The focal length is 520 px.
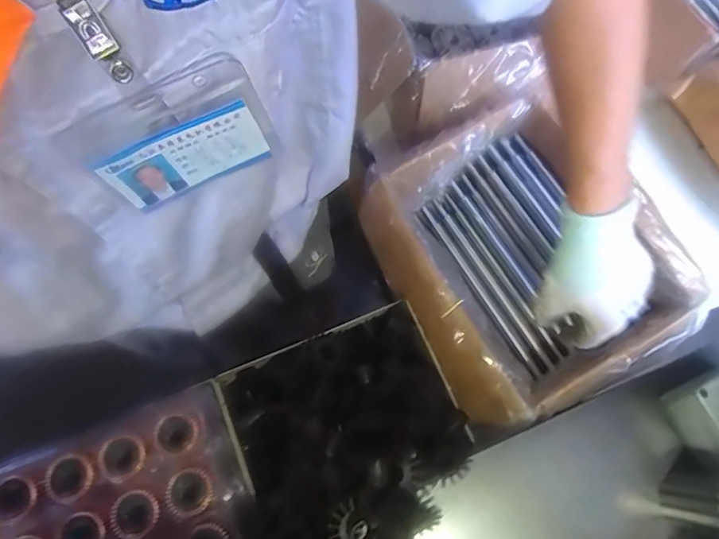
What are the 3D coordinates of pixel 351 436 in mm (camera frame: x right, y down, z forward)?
(-7, 148, 456)

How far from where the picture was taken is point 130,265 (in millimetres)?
356

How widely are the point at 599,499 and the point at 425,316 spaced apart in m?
0.226

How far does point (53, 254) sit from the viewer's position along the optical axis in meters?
0.312

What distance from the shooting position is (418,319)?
530 millimetres

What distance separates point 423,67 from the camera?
1.742 feet

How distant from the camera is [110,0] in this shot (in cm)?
20.7

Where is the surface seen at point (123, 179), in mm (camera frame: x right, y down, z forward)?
(-131, -50, 286)

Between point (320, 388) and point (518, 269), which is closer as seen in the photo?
point (320, 388)

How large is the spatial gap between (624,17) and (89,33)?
314 millimetres

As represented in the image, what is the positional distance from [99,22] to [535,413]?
1.430 feet

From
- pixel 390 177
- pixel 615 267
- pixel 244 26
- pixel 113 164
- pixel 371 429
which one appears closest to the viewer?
pixel 244 26

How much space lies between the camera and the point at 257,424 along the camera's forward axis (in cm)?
48.7

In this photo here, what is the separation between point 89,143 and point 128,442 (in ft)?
0.930

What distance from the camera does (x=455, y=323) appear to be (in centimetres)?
49.2

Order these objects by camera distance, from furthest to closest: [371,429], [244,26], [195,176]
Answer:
1. [371,429]
2. [195,176]
3. [244,26]

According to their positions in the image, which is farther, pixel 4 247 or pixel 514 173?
pixel 514 173

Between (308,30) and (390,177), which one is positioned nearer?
(308,30)

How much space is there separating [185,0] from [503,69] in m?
0.406

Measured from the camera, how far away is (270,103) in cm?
28.2

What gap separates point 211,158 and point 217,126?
0.028m

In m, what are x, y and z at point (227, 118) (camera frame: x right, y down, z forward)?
(-0.071, -0.081, 0.276)

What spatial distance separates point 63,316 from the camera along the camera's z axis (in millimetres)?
360
